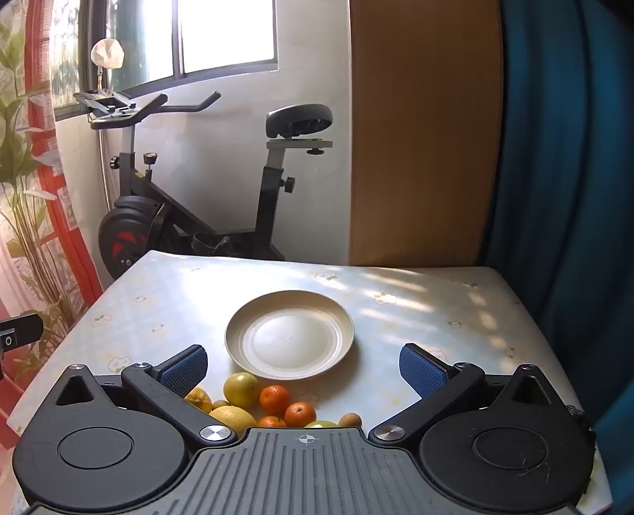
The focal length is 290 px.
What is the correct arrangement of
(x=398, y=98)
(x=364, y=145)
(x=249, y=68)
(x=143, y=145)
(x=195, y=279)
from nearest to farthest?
(x=398, y=98) → (x=364, y=145) → (x=195, y=279) → (x=249, y=68) → (x=143, y=145)

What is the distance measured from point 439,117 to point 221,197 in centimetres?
100.9

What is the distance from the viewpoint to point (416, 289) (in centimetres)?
55.5

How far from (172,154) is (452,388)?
4.556ft

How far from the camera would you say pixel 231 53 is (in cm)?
102.0

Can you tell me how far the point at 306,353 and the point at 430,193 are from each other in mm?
406

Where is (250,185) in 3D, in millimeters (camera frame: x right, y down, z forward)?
(-232, -393, 1215)

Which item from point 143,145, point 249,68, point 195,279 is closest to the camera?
point 195,279

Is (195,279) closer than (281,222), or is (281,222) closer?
(195,279)

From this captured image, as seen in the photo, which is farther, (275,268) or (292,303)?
(275,268)

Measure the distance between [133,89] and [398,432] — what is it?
1.669 m

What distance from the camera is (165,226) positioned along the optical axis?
1019mm

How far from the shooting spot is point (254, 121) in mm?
1058

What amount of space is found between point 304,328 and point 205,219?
1030 mm

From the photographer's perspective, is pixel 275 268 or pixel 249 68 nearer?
pixel 275 268

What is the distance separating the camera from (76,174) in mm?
990

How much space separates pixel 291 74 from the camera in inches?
36.87

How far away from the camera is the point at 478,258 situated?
0.628 metres

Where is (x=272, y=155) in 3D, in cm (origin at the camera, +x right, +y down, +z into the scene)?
(-10.0, -37.9, 86.2)

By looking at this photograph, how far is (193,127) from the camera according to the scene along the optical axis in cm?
108.7

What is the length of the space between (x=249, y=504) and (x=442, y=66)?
632mm

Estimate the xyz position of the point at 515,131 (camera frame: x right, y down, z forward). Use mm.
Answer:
(431, -298, 435)

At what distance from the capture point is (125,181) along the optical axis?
3.104 ft
